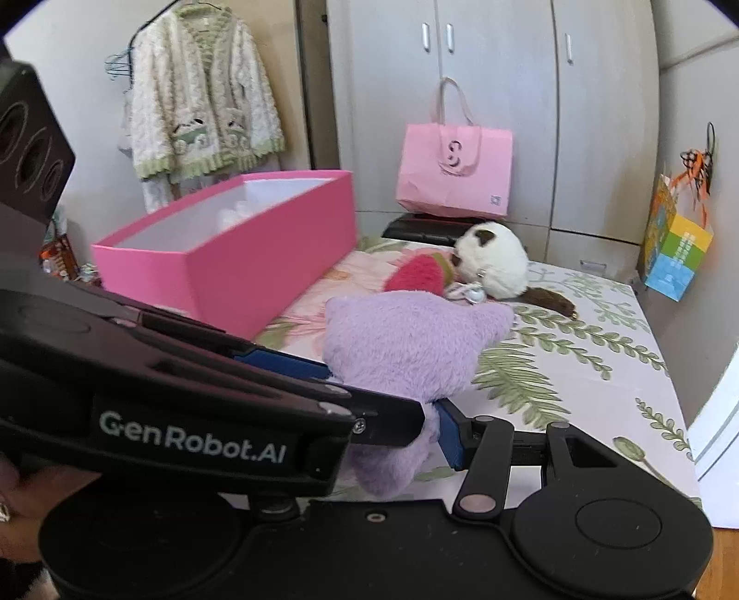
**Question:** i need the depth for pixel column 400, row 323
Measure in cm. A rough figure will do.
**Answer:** 15cm.

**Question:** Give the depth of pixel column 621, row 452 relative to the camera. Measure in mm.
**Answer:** 186mm.

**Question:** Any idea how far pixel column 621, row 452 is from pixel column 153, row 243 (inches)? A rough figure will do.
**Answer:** 21in.

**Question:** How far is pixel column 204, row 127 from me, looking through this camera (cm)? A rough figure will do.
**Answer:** 85cm.

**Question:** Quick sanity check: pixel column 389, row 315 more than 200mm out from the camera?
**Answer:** No.

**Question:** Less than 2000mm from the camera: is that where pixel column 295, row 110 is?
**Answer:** Yes.

